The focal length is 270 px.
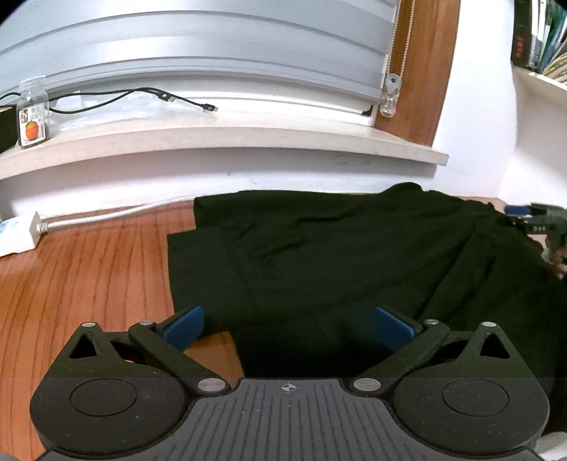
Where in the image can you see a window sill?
(213, 142)

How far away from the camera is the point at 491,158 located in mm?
598

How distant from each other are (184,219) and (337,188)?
26.6 centimetres

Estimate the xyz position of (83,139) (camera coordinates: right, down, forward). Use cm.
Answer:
(-22.4, -11.3, 20.9)

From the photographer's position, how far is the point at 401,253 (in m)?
0.301

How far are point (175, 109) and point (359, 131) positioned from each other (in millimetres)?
293

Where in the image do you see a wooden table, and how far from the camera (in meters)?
(82, 270), 0.202 meters

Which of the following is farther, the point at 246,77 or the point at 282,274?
the point at 246,77

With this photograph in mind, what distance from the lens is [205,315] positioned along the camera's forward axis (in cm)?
18.7

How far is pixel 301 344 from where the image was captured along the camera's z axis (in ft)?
0.596

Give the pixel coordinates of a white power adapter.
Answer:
(20, 231)

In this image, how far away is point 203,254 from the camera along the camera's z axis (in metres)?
0.242

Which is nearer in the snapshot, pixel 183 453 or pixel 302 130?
pixel 183 453

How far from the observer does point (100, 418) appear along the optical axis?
0.037 m

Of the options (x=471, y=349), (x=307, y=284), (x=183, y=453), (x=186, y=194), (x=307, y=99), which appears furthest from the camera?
(x=307, y=99)

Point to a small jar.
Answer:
(33,114)

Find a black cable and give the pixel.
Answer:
(164, 95)

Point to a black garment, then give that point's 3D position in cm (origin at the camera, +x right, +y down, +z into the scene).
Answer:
(337, 255), at (5.3, 1.4, 27.6)

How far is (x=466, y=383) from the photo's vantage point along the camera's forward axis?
0.049 meters

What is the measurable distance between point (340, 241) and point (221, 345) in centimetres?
18.3

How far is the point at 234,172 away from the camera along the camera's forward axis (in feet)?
1.185

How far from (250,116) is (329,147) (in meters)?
0.125

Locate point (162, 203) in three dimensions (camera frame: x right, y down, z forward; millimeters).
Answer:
(-161, -50, 311)
